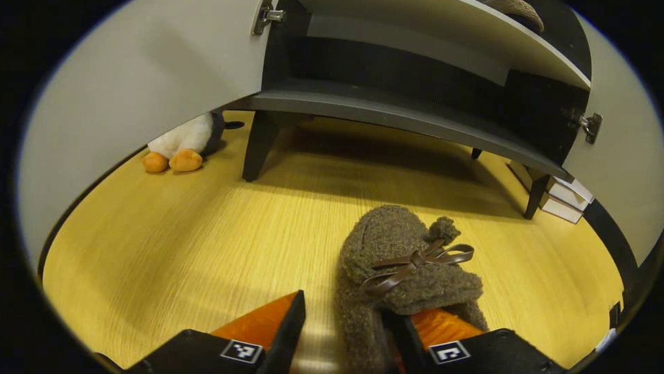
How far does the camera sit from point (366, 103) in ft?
0.76

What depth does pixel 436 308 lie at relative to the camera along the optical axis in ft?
0.33

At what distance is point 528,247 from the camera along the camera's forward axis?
0.23m

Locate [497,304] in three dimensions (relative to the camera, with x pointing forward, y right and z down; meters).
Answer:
(0.154, 0.176, 0.142)

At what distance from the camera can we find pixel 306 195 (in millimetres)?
282

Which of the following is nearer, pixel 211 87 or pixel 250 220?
pixel 211 87

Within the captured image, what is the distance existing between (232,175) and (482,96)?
570mm

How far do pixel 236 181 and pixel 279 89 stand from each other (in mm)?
151

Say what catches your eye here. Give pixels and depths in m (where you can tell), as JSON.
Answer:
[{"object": "leather bow", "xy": [420, 262]}, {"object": "wooden floor", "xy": [190, 226], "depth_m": 0.210}, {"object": "shoe cabinet", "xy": [396, 53], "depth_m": 0.373}, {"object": "plush toy", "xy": [179, 149], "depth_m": 0.286}]

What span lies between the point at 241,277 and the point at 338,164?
24.5 centimetres

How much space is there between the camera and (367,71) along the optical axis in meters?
0.41

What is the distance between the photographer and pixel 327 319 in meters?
0.15

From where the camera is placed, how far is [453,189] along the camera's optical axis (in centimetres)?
34.1

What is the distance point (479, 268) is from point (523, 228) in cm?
17.6

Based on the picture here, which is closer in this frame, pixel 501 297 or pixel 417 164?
pixel 501 297

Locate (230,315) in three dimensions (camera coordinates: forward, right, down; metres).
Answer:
(0.136, -0.086, 0.115)

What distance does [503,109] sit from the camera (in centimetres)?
37.7

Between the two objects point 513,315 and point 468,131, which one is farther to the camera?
point 468,131
